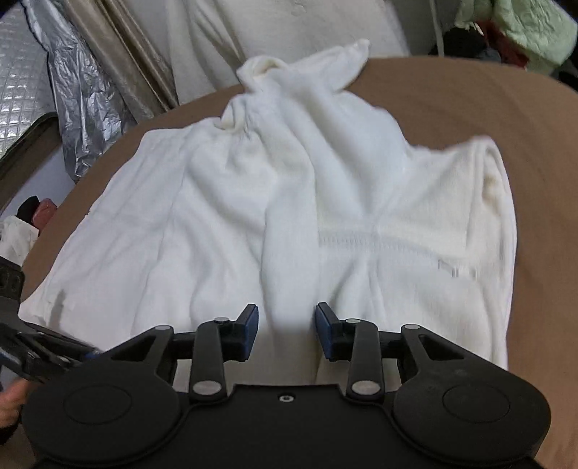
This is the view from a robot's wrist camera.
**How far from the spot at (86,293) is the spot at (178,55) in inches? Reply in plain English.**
It's about 40.4 inches.

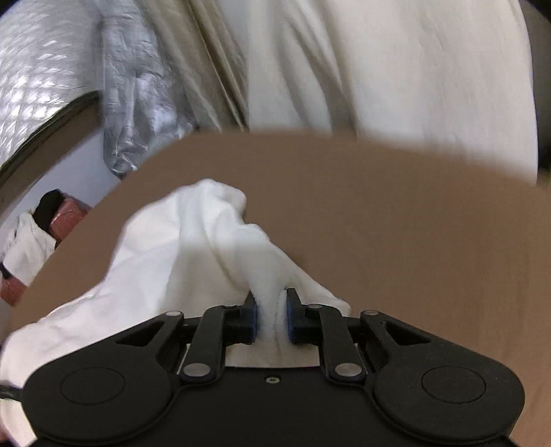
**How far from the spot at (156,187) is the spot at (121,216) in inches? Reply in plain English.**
It's about 3.9 inches.

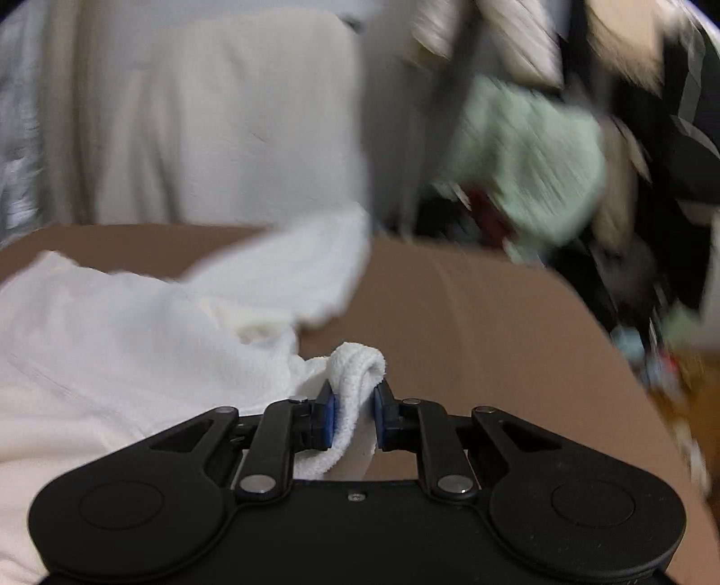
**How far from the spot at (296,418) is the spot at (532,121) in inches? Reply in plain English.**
It's about 48.8 inches.

